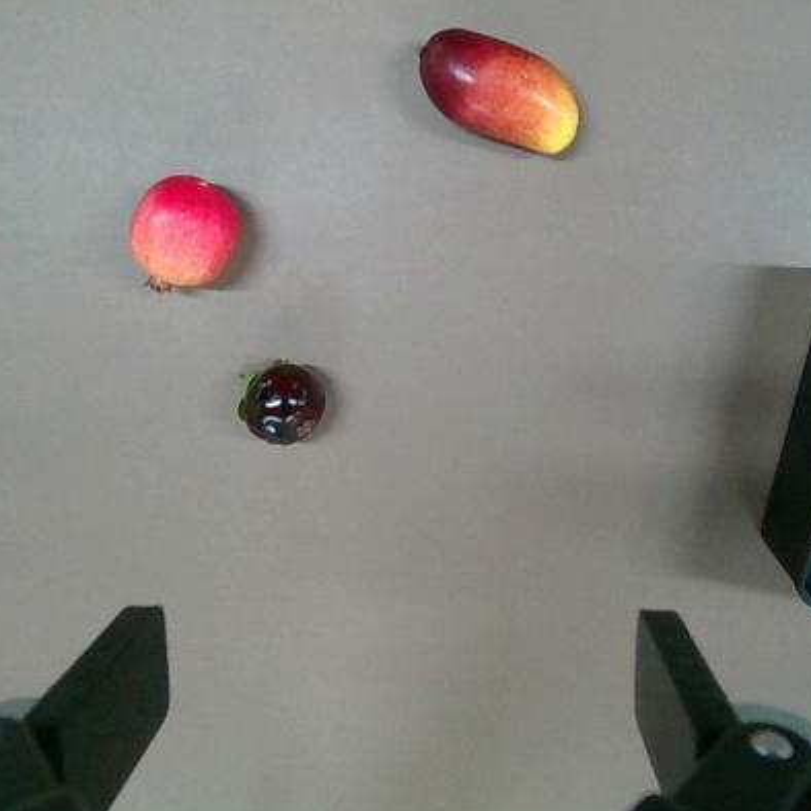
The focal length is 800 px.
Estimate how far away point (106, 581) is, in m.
0.652
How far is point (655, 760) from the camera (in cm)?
13.7
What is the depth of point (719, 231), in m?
0.607
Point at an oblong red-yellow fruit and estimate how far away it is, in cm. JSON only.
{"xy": [488, 85], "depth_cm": 54.5}
